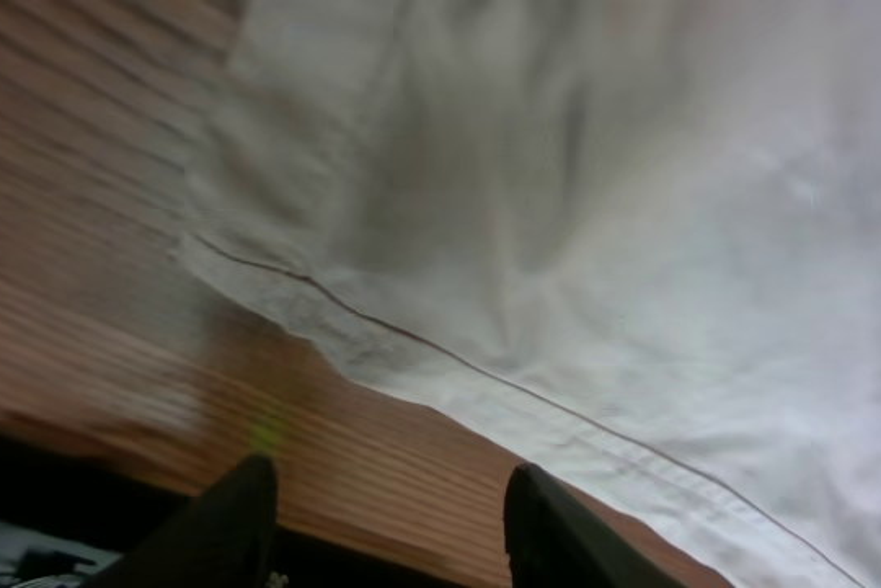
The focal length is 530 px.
> how far r the fingers from the pale fabric at column 562, row 203
A. 71 mm
B. 15 mm
C. 7 mm
D. 33 mm
A
